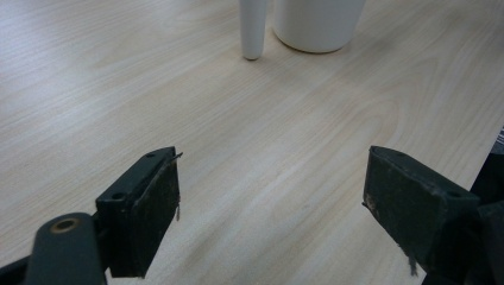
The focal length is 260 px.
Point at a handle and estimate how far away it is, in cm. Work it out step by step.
Location: (252, 26)
Endpoints: (240, 30), (264, 30)
Span in the image = 264 - 240 = 24 px
Physical span ≈ 1.7 cm
Distance from the camera = focal length * physical span / span in the image = 260 * 1.7 / 24 = 18.4 cm
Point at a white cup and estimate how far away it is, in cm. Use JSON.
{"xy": [315, 23], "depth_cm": 19.1}
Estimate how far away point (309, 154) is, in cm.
15.5
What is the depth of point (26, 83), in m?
0.184
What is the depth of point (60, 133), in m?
0.158
